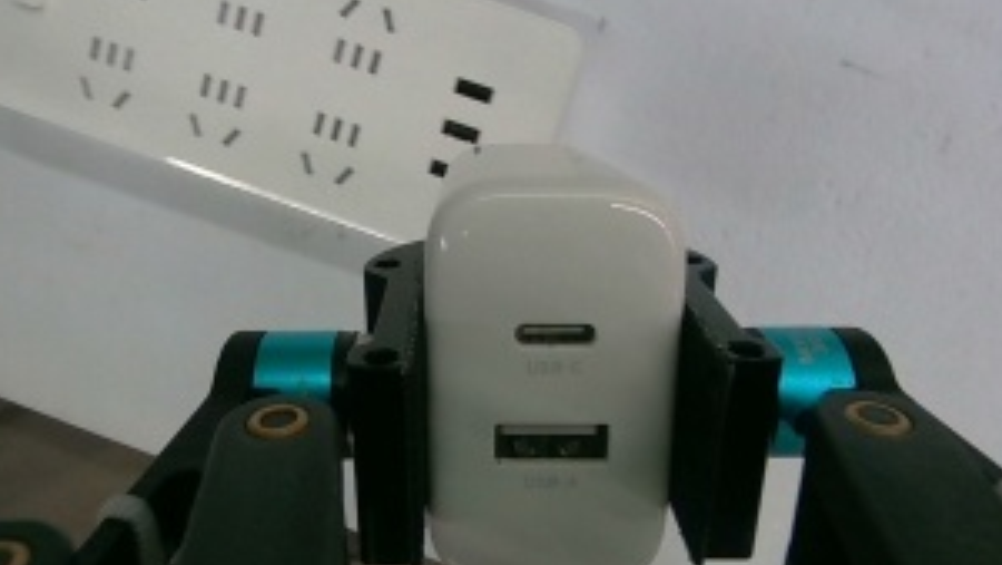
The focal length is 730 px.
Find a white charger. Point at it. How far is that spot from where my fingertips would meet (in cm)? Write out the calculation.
Where the fingertips would meet: pixel (514, 298), depth ~ 11.2 cm
White charger: pixel (556, 372), depth ~ 8.7 cm
Forward = object depth - fingertip depth = 8.7 - 11.2 = -2.5 cm
Right of the fingertips ~ 0.3 cm
Down from the fingertips ~ 0.7 cm
Total distance = sqrt(forward**2 + right**2 + down**2) = sqrt((-2.5)**2 + 0.3**2 + 0.7**2) = 2.6 cm
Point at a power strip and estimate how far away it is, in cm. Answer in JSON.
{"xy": [235, 58], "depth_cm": 24.5}
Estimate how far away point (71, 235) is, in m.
0.298
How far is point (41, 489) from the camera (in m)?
0.458
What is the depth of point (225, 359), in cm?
8.6
